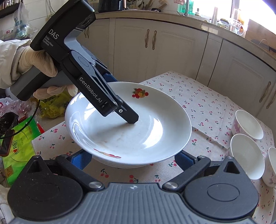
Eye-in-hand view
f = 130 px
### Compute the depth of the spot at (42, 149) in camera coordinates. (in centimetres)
20.3 cm

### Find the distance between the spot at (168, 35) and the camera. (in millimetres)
657 mm

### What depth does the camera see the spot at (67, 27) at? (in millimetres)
100 mm

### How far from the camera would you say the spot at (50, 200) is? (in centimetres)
3.8 cm

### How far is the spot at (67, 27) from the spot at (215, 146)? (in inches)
13.1 in

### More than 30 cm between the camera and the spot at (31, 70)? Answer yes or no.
No

